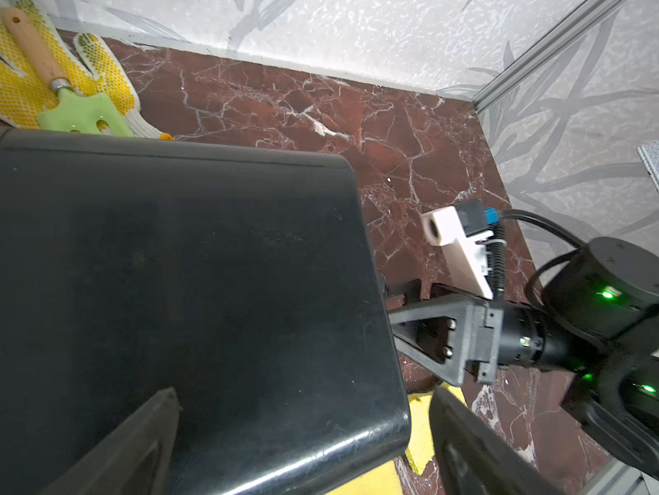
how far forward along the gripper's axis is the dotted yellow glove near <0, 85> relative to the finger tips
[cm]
25.1 cm
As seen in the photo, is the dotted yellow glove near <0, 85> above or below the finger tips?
Above
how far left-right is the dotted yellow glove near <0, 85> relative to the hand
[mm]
Left by 299 mm
